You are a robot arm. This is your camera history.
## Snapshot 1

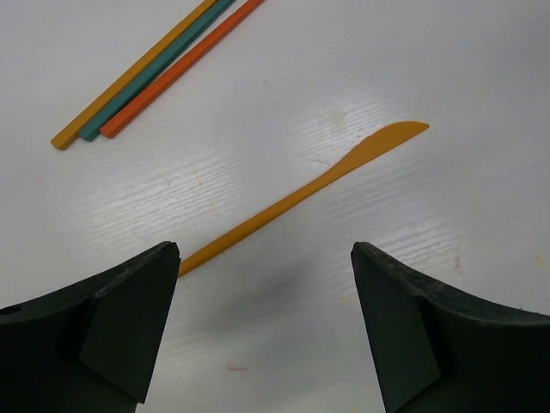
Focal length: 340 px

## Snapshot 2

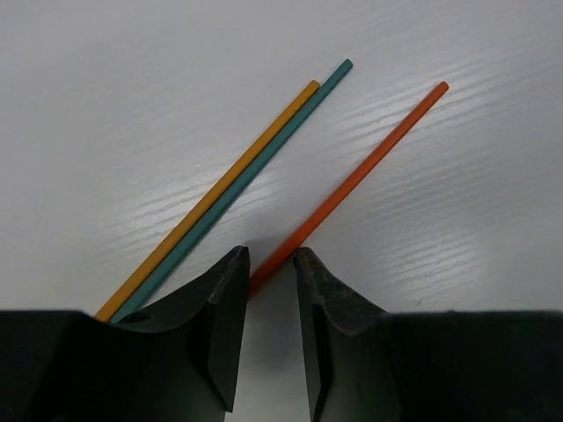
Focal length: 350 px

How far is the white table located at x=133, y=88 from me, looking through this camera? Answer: 5.7 in from the camera.
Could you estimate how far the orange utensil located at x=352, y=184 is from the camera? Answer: Looks like 5.6 in.
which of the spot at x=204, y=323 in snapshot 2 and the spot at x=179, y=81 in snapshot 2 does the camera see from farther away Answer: It would be the spot at x=179, y=81 in snapshot 2.
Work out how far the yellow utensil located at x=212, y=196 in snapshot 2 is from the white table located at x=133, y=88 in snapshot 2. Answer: About 2.2 in.
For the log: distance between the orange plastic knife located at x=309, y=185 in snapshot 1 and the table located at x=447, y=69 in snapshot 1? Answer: Approximately 4.4 in.
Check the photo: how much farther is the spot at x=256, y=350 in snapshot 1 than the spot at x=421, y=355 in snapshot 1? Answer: About 4.7 in further away.
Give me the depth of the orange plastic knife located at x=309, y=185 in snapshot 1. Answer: 7.9 in, roughly.
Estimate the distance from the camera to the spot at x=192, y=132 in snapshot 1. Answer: The camera is 7.7 in from the spot at x=192, y=132 in snapshot 1.
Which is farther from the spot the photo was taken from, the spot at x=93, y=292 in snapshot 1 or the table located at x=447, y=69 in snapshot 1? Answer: I'd go with the table located at x=447, y=69 in snapshot 1.
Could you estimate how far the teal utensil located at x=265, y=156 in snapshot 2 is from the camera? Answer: It's 5.6 in away.
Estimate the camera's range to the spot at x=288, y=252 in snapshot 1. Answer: Close to 7.8 in.
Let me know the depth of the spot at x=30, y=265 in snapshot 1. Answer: Roughly 7.4 in.
